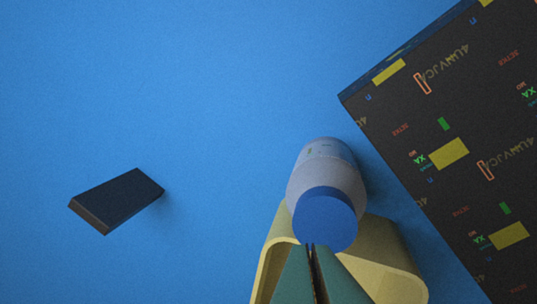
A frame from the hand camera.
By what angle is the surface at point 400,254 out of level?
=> 90°
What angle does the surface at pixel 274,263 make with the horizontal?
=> 0°
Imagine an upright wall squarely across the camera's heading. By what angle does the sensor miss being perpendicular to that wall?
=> 18°
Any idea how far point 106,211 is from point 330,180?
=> 0.16 m
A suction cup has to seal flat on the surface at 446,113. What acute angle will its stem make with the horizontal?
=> 90°
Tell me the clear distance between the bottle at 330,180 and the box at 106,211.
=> 0.12 m
